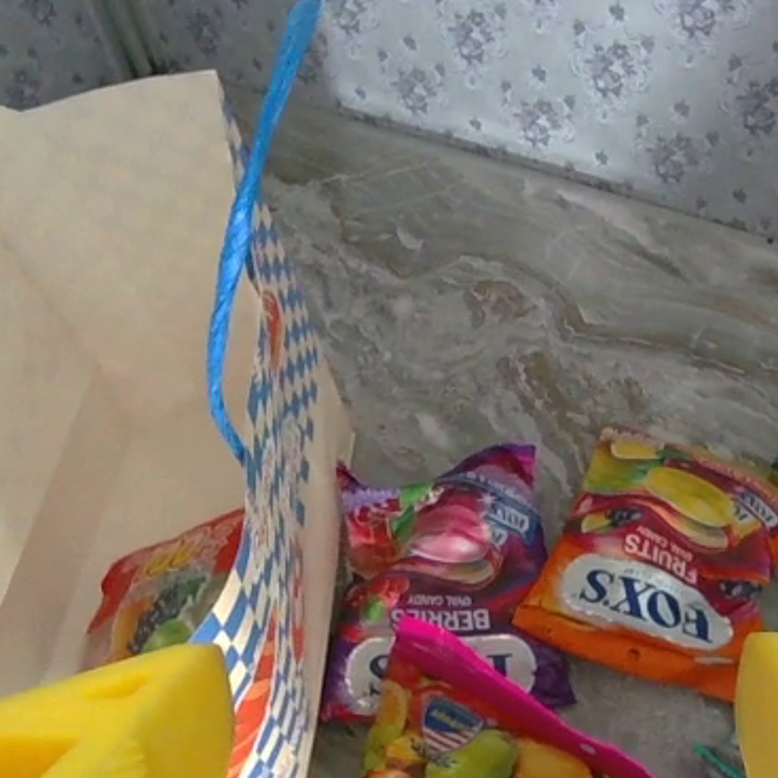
Which lateral direction should the end effector move to get clear of the orange packet at pixel x=664, y=565? -> left
which direction does the orange-red packet at pixel x=168, y=586 have to move sideways to be centered in the pic? -> right
is the robot hand on the right or left of the purple packet at pixel x=451, y=565 in this shot? -> right
